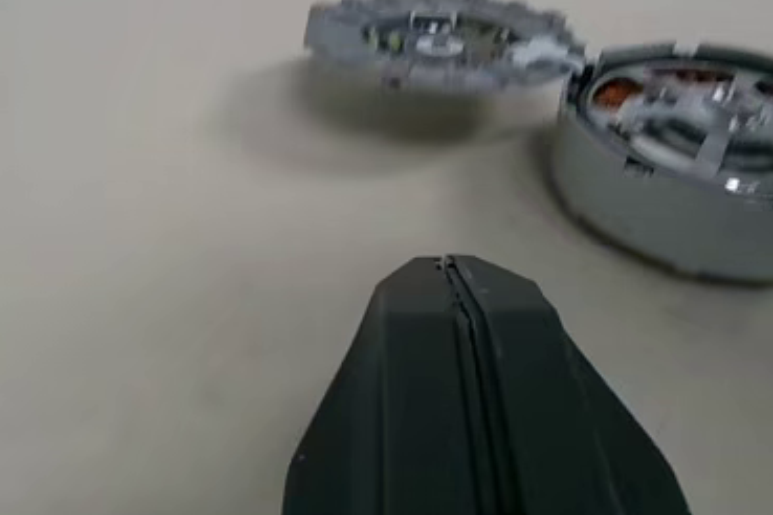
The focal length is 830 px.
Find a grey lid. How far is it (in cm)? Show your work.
Position in the image: (438, 42)
Edge pixels: (306, 35), (580, 48)
Span in the image = sqrt((580 - 306)**2 + (48 - 35)**2) = 274 px
Actual span ~ 8.6 cm
Distance = focal length * actual span / span in the image = 830 * 8.6 / 274 = 26.1 cm
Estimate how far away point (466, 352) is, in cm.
7.2
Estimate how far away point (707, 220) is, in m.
0.19
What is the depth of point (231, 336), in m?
0.18
